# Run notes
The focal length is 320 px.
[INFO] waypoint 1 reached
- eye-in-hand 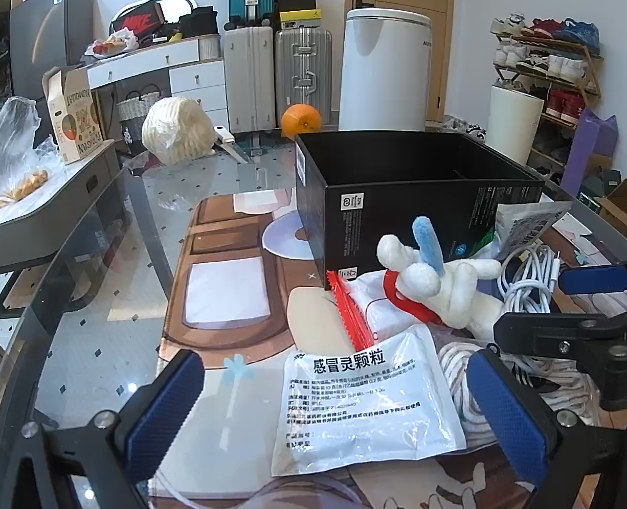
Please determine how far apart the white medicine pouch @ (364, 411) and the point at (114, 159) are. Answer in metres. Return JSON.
{"result_m": 1.283}
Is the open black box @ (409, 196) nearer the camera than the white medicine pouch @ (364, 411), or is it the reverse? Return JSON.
{"result": "white medicine pouch"}
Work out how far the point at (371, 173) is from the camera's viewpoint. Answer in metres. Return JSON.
{"result_m": 0.287}
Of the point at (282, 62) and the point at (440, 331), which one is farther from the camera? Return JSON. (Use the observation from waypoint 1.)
{"result": "point at (282, 62)"}
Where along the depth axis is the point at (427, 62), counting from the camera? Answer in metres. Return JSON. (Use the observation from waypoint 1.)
{"result_m": 0.387}
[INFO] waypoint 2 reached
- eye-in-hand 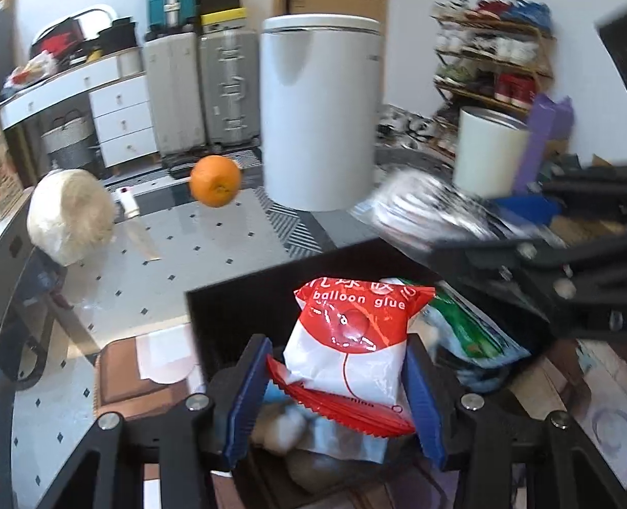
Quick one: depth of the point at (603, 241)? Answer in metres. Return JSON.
{"result_m": 0.075}
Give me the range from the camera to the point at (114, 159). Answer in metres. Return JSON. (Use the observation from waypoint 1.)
{"result_m": 1.017}
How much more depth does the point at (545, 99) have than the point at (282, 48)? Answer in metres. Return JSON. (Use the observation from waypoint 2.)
{"result_m": 0.714}
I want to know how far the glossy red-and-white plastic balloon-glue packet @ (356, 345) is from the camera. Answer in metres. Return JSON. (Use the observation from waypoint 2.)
{"result_m": 0.108}
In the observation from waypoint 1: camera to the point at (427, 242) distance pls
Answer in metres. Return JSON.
{"result_m": 0.134}
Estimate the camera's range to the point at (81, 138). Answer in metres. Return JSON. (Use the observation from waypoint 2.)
{"result_m": 1.379}
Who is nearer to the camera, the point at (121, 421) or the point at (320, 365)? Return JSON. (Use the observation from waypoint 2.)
{"result": "point at (121, 421)"}
